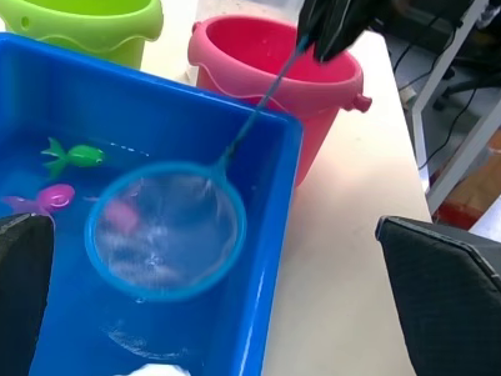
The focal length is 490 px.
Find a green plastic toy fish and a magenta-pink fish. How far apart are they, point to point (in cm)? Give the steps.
Green plastic toy fish: pixel (81, 155), depth ≈ 29.2 cm
Magenta-pink fish: pixel (56, 196), depth ≈ 26.6 cm
Gap in the image plane ≈ 2.9 cm
Depth gap = 29.2 − 26.6 = 2.6 cm
Distance = √(gap in the image plane² + depth gap²) = √(2.9² + 2.6²) = 3.9 cm
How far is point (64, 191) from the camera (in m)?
0.271
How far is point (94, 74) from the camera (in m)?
0.271
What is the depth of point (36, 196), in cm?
26.8
